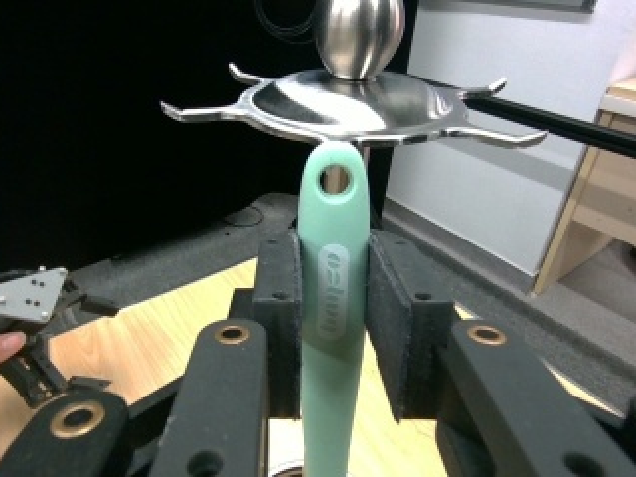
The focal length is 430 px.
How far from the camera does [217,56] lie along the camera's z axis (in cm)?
143.4

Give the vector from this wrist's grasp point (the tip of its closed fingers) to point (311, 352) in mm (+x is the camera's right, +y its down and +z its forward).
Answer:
(-5, 25, 5)

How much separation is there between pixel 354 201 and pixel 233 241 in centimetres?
171.4

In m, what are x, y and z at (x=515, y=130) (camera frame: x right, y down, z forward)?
(0.649, -0.356, 1.451)

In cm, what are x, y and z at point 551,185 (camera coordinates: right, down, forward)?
(74.4, -16.8, 141.5)

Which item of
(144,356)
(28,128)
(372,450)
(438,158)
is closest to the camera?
(372,450)

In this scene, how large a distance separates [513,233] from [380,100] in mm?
1580

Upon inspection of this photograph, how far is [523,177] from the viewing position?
147.8 centimetres

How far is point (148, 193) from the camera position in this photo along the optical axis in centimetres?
151.3

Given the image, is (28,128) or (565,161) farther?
(565,161)

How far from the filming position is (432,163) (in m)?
1.75

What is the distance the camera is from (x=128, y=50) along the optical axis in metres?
1.24

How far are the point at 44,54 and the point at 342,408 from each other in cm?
134.6

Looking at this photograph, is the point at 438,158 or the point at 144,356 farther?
the point at 438,158

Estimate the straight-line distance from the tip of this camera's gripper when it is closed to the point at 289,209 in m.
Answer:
1.91

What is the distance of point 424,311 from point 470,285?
1663 millimetres

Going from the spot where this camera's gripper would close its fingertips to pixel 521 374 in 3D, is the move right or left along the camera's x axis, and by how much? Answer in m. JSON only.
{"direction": "right", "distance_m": 0.025}

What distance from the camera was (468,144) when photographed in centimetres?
159.9

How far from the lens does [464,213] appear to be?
1.71m

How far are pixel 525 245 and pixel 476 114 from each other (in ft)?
1.62

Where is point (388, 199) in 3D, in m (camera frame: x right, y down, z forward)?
(0.322, -0.178, 2.007)

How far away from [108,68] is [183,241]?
2.413 feet

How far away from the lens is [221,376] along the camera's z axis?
0.06m

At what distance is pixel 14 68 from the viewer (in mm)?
1086

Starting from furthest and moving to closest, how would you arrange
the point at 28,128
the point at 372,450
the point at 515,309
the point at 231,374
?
1. the point at 515,309
2. the point at 28,128
3. the point at 372,450
4. the point at 231,374

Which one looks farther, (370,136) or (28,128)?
(28,128)

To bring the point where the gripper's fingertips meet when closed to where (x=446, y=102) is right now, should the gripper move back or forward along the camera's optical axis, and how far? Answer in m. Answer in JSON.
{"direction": "forward", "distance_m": 0.043}
